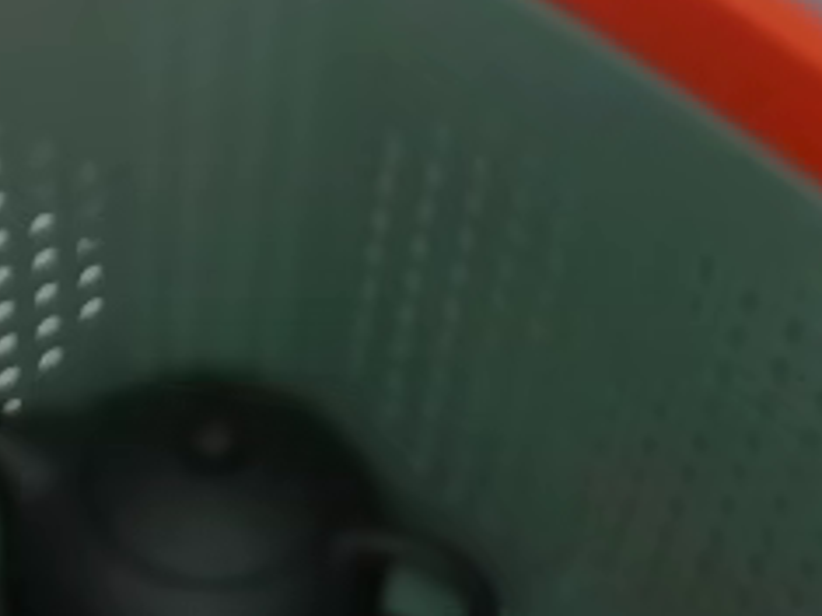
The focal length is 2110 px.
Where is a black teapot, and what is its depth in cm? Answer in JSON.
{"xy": [204, 544], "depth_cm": 44.1}
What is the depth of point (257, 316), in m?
0.464
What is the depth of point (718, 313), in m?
0.401
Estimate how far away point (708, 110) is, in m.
0.378
